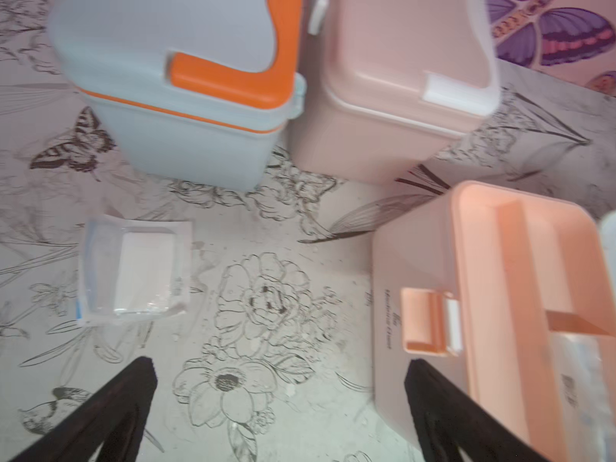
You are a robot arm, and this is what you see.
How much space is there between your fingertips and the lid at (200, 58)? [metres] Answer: The separation between the fingertips and the lid at (200, 58) measures 0.167m.
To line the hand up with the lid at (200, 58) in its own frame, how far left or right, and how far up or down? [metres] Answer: To center the lid at (200, 58) on the tool axis, the gripper moves 0.050m left and 0.102m up.
